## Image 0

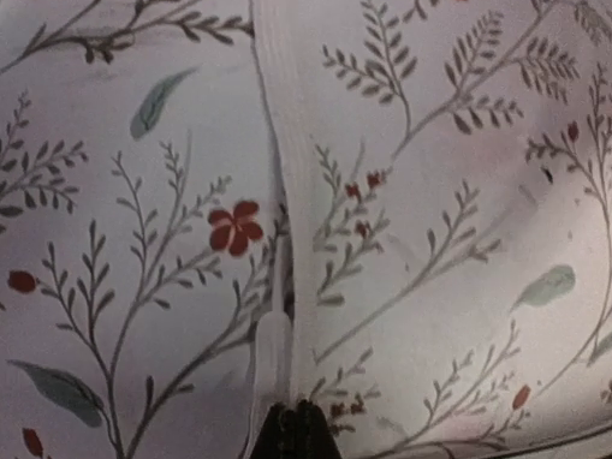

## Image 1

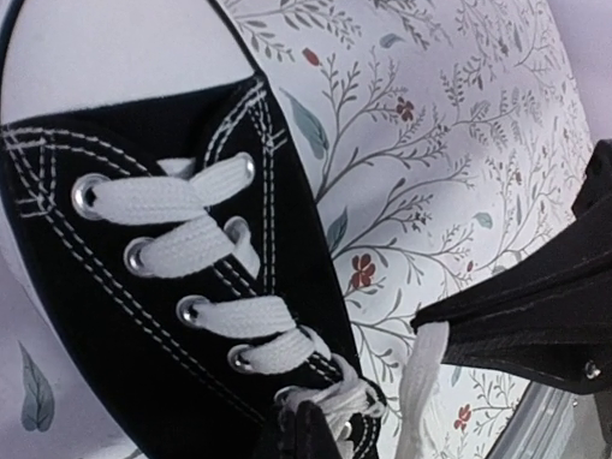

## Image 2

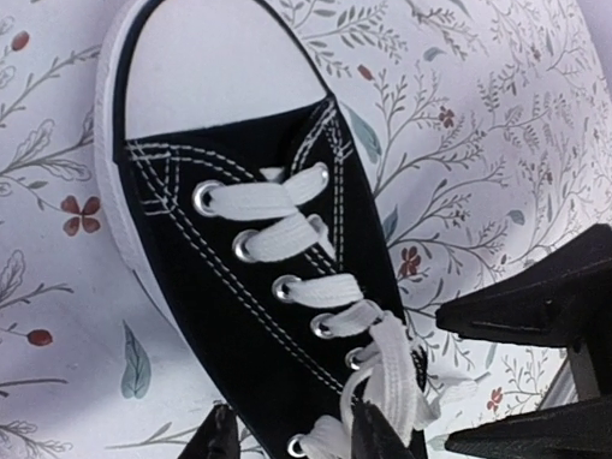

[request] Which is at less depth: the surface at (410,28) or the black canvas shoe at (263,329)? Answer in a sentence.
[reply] I'd say the black canvas shoe at (263,329).
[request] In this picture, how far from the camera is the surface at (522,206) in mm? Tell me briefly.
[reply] 264 mm from the camera.
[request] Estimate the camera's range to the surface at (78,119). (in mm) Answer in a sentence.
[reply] The depth is 117 mm.
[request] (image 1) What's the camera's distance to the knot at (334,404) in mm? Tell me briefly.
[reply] Depth: 94 mm.
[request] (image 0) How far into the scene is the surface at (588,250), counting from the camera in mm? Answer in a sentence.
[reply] That's 113 mm.
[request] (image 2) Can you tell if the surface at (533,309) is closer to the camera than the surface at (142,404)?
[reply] no
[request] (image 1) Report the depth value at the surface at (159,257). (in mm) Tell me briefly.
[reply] 79 mm or so.
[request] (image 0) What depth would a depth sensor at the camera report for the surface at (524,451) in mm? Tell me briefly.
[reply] Somewhere near 107 mm.
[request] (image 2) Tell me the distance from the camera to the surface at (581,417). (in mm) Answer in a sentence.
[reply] That's 100 mm.
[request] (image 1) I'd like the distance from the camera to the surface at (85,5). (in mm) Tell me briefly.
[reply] About 73 mm from the camera.
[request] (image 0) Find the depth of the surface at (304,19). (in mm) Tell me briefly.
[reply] 104 mm from the camera.
